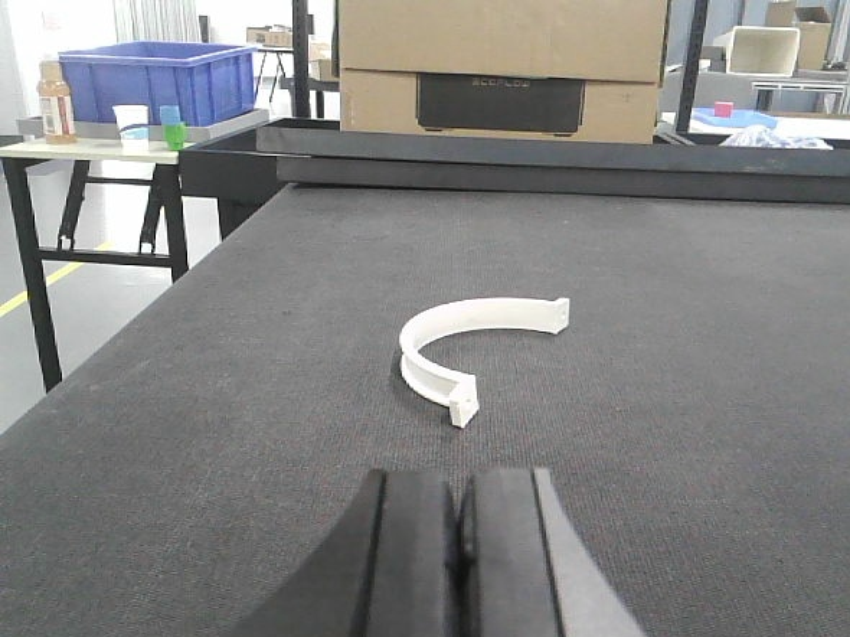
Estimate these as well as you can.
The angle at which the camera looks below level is 22°.
